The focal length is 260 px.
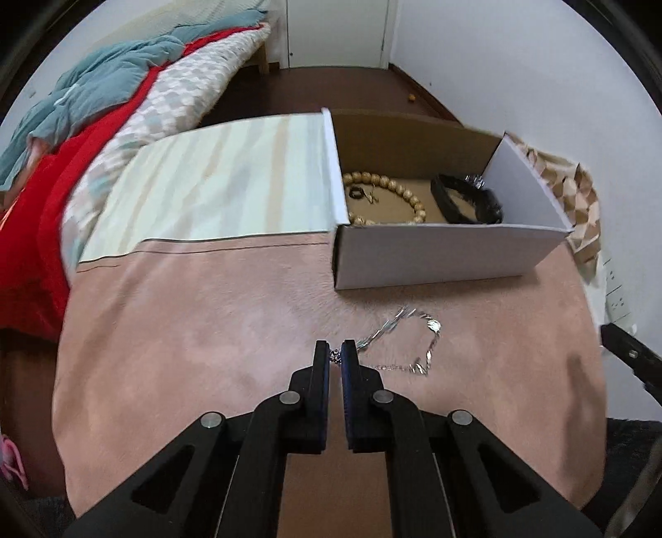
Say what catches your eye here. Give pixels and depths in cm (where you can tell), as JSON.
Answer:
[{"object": "wooden bead bracelet", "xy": [393, 194]}, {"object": "open white cardboard box", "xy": [446, 256], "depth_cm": 14.4}, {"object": "silver chain necklace", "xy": [409, 344]}, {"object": "striped cloth", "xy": [215, 182], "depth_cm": 21.8}, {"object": "black band", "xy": [468, 199]}, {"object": "small dark ring", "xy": [356, 193]}]

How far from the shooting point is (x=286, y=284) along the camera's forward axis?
6.93 inches

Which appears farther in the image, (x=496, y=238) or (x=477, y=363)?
(x=477, y=363)

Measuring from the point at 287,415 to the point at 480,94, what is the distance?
1400mm

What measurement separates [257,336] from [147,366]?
90 mm

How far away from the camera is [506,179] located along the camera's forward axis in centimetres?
18.9

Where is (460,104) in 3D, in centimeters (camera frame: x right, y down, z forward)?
(69.3, -96.1, 100.3)

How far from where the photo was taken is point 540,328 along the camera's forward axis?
167mm

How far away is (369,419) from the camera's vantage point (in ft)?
0.225

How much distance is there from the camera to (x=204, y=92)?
0.390 meters

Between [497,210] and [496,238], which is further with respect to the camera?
[497,210]

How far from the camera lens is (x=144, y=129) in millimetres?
272

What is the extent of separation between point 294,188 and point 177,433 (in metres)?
0.219

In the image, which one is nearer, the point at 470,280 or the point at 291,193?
the point at 470,280

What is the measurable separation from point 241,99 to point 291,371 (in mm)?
1713

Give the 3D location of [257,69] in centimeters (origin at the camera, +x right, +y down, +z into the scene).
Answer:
(-62.5, -175.3, 148.9)

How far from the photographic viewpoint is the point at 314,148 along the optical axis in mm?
249

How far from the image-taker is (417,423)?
60mm
